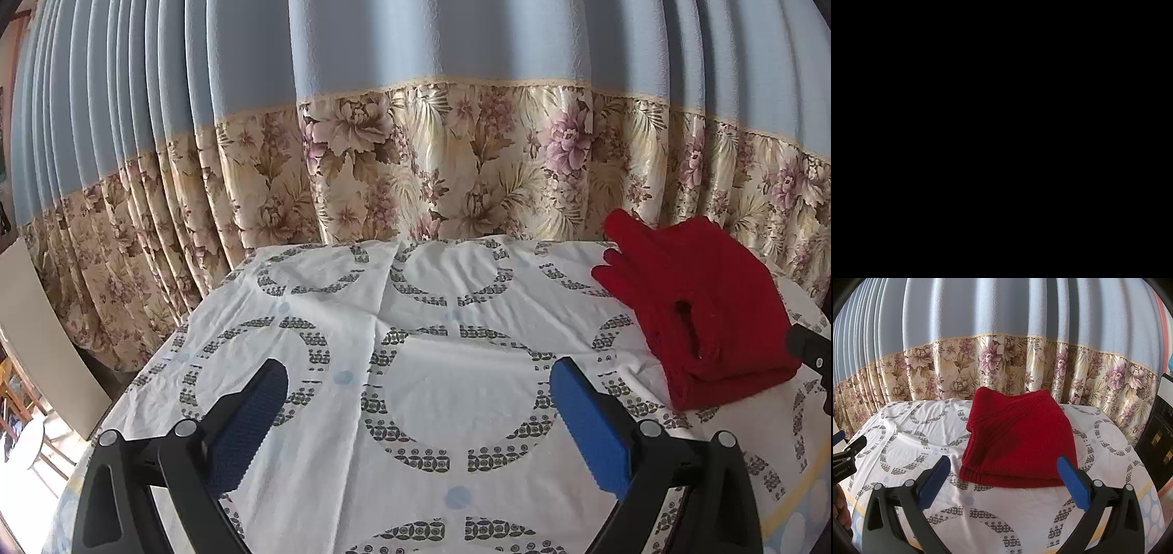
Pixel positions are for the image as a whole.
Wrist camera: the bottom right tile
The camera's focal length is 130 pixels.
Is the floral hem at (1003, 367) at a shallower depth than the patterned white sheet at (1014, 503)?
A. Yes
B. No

B

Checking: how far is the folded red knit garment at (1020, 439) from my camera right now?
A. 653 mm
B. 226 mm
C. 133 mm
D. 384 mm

B

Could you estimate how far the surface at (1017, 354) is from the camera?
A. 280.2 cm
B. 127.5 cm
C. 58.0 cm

C

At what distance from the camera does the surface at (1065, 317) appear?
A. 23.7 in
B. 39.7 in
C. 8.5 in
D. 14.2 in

D

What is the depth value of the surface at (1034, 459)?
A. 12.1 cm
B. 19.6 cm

B

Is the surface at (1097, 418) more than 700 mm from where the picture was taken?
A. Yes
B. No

B

